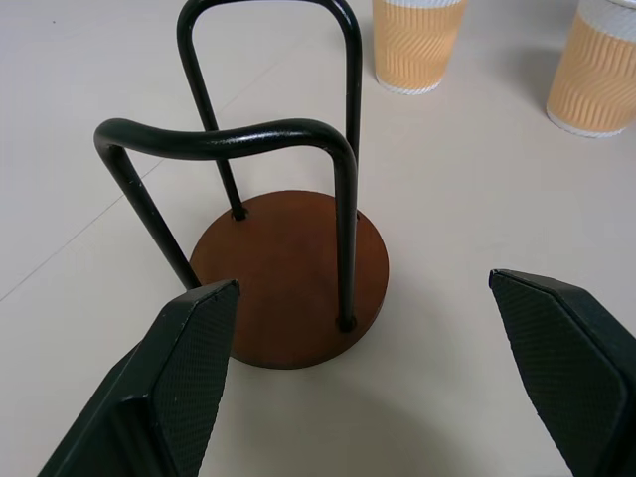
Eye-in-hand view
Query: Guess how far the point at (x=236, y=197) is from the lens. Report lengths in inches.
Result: around 8.4 inches
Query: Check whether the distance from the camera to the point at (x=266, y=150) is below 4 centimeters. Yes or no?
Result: no
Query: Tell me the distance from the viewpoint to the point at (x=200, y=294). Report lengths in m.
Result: around 0.088 meters
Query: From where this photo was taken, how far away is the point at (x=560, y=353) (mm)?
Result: around 74 millimeters
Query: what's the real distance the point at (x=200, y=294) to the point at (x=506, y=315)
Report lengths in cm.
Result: around 7.4 centimeters
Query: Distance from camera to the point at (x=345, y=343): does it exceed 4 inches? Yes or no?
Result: yes
